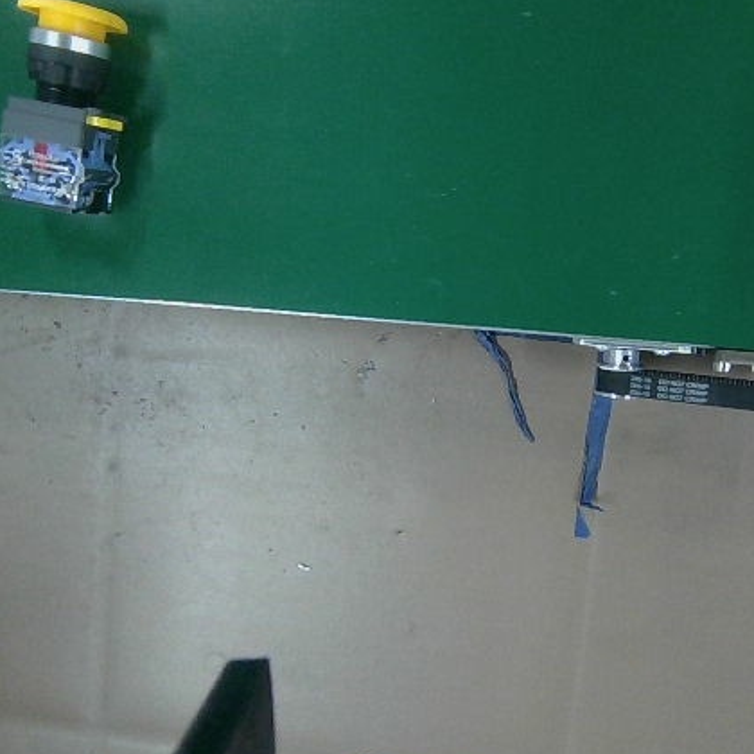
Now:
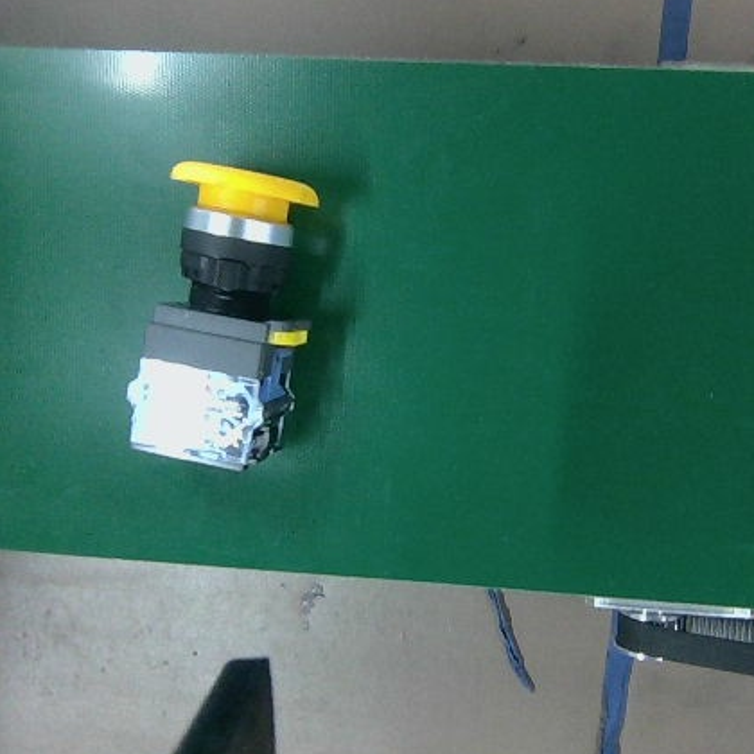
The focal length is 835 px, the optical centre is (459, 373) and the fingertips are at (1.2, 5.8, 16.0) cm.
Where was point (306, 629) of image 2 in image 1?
[360, 395]
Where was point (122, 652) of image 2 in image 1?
[219, 413]
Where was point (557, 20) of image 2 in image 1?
out of view
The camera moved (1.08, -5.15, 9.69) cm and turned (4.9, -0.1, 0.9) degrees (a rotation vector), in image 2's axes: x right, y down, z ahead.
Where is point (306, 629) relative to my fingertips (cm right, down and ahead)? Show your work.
Same point in image 1: (360, 395)
Lens distortion: small
Without the rotation = (360, 395) rotated by (-4.9, 0.1, -0.9) degrees = (362, 468)
Parallax in y = 468 − 629 = -161 px
Pixels from centre = 468 − 373 = 95 px
Depth = (focal length × move down − pixels from centre × move ahead) / parallax = (835 × (-5.15) − 95 × 9.69) / (-161) = (-4300.25 − 920.55) / (-161) = -5220.8 / (-161) = 32.4 cm
Right of the camera = (x − centre x) × depth / focal length = (306 − 459) × 32.4 / 835 = -5.9 cm
Down from the camera = (y − centre y) × depth / focal length = (629 − 373) × 32.4 / 835 = 9.9 cm
Offset = (right, down, depth) − fingertips = (-5.9, 9.9, 32.4) − (1.2, 5.8, 16.0) = (-7.1, 4.1, 16.4) cm
Between the fingers? no
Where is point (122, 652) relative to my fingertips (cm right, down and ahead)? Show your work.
Same point in image 1: (219, 413)
Lens distortion: small
Without the rotation = (219, 413) rotated by (-4.9, 0.1, -0.9) degrees = (220, 489)
Parallax in y = 489 − 652 = -163 px
Pixels from centre = 489 − 373 = 116 px
Depth = (focal length × move down − pixels from centre × move ahead) / parallax = (835 × (-5.15) − 116 × 9.69) / (-163) = (-4300.25 − 1124.04) / (-163) = -5424.29 / (-163) = 33.3 cm
Right of the camera = (x − centre x) × depth / focal length = (122 − 459) × 33.3 / 835 = -13.4 cm
Down from the camera = (y − centre y) × depth / focal length = (652 − 373) × 33.3 / 835 = 11.1 cm
Offset = (right, down, depth) − fingertips = (-13.4, 11.1, 33.3) − (1.2, 5.8, 16.0) = (-14.6, 5.3, 17.3) cm
Between the fingers? no
